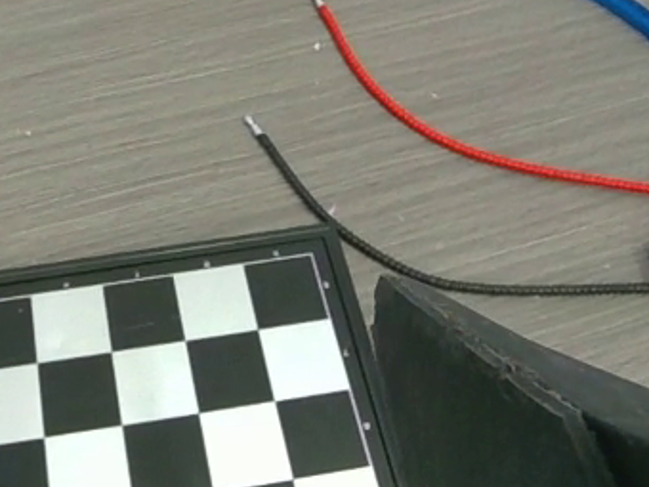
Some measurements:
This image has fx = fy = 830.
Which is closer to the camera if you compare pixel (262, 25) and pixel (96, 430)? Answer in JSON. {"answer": "pixel (96, 430)"}
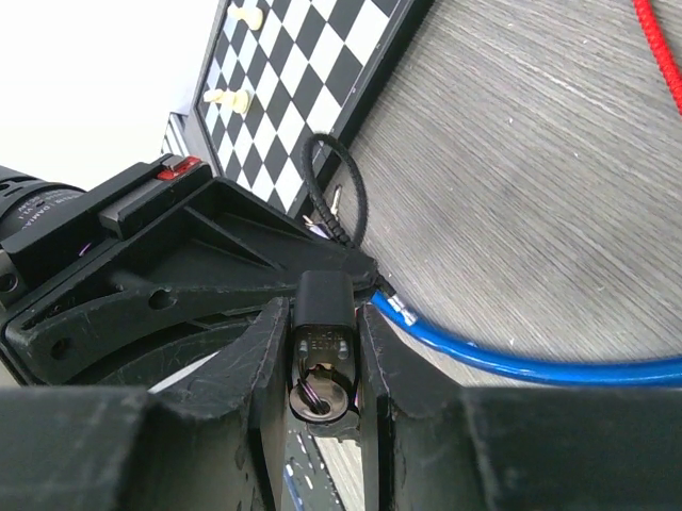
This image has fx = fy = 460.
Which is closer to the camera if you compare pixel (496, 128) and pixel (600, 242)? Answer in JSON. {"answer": "pixel (600, 242)"}
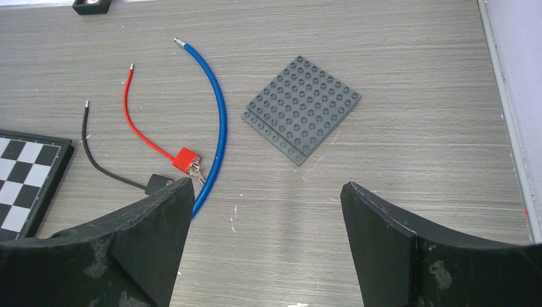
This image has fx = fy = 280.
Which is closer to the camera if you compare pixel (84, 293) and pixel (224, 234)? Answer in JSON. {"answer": "pixel (84, 293)"}
